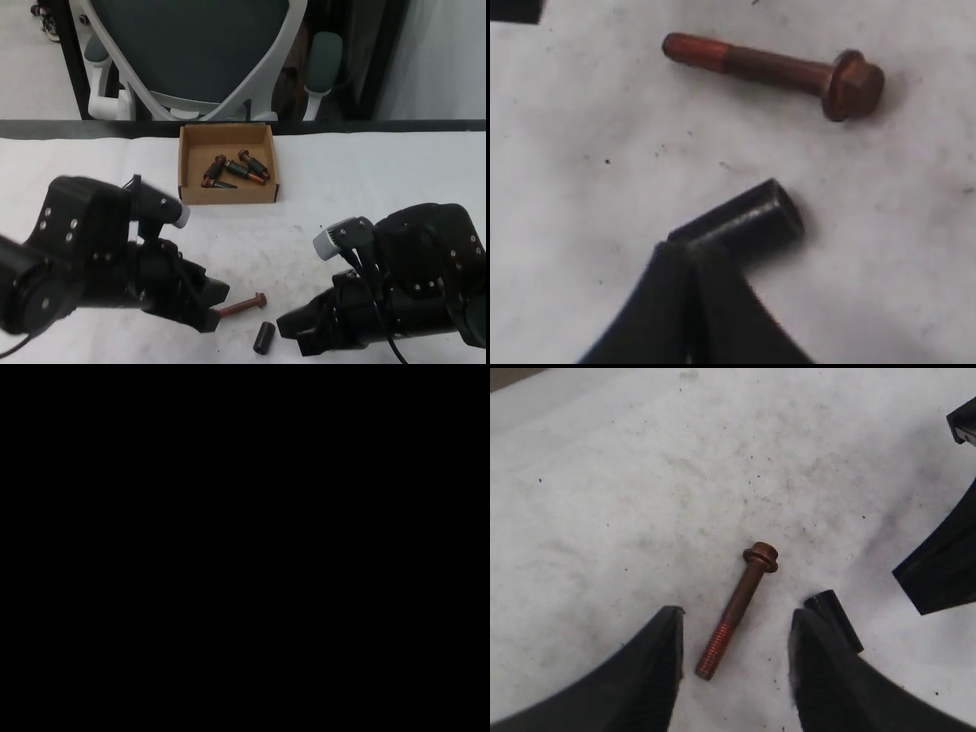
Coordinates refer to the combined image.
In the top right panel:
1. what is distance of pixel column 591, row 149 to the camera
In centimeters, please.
Pixel column 591, row 149 has a depth from the camera of 20.7 centimeters.
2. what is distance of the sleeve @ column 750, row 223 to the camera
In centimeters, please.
The sleeve @ column 750, row 223 has a depth from the camera of 16.1 centimeters.
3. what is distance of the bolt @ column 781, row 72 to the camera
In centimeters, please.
The bolt @ column 781, row 72 has a depth from the camera of 17.5 centimeters.
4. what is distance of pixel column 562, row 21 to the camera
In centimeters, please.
Pixel column 562, row 21 has a depth from the camera of 22.9 centimeters.
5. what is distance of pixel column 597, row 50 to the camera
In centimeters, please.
Pixel column 597, row 50 has a depth from the camera of 21.8 centimeters.
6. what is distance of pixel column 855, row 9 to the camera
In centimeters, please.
Pixel column 855, row 9 has a depth from the camera of 18.1 centimeters.
